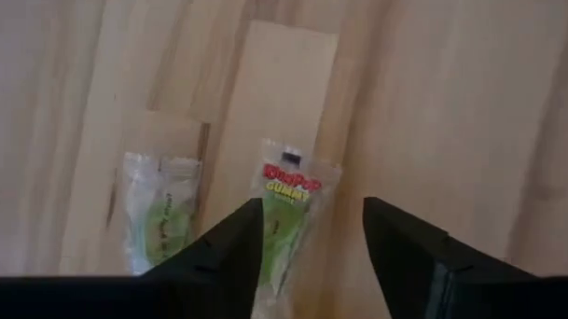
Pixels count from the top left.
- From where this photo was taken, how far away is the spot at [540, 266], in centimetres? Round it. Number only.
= 13
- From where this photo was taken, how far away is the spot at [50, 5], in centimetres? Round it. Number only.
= 15
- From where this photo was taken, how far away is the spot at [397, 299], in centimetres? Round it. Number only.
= 8
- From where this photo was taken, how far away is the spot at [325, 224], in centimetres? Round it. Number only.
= 14
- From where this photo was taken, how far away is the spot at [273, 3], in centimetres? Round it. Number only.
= 14
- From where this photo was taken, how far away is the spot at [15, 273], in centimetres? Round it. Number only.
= 15
